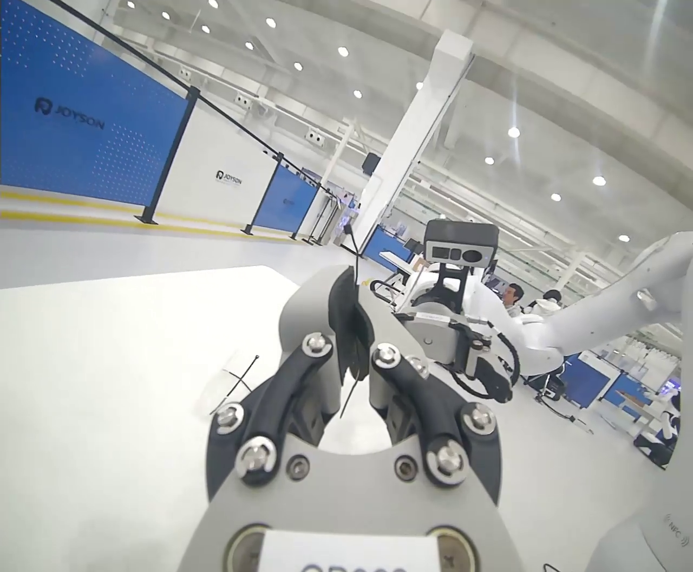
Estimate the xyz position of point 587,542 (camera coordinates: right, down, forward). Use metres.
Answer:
(1.321, 1.434, 1.221)

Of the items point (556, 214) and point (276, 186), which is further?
point (556, 214)

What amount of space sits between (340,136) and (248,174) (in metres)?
3.027

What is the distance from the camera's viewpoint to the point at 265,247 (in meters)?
3.451

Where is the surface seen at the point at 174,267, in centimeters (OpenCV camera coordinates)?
(-126.8, -13.5, 181.5)

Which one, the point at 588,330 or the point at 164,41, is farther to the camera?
the point at 164,41

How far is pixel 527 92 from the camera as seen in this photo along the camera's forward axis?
3.543 m

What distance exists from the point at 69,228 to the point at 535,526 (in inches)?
125.42

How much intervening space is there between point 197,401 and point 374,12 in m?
5.429

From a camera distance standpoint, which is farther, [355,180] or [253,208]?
[355,180]

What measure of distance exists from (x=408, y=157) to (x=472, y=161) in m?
2.034

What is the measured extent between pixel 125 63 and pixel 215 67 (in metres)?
4.125

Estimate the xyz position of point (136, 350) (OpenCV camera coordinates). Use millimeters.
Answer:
(-292, 87, 338)

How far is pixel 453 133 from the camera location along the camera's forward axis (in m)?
4.749

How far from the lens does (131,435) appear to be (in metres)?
0.249

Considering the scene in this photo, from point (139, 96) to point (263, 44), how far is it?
12.876 feet

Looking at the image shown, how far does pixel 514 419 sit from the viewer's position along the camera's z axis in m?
2.354

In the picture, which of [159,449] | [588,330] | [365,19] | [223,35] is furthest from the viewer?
[223,35]

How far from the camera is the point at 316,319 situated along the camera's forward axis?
3.93 inches

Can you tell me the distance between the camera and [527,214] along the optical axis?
4.976 m

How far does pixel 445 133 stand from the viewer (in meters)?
4.860

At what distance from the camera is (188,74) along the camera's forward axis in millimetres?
4272

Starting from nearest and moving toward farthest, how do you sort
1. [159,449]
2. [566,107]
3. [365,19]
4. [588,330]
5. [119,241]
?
[159,449], [588,330], [119,241], [566,107], [365,19]
